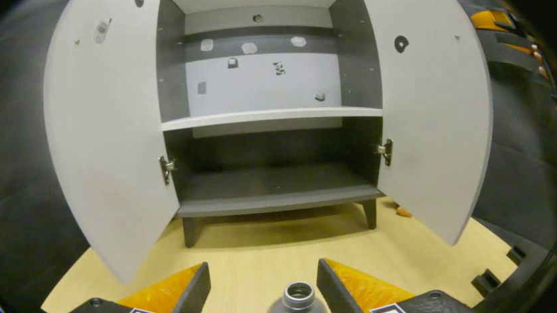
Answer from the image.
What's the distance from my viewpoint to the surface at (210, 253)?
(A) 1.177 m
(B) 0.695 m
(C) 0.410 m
C
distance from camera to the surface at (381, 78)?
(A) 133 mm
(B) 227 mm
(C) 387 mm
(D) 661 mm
C
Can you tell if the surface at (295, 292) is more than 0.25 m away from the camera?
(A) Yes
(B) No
B
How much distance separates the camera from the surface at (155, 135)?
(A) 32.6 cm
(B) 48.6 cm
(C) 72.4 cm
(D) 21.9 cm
A
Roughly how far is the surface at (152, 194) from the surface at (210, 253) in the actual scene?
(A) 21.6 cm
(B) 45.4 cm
A
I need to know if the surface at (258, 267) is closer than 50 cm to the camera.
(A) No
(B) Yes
B
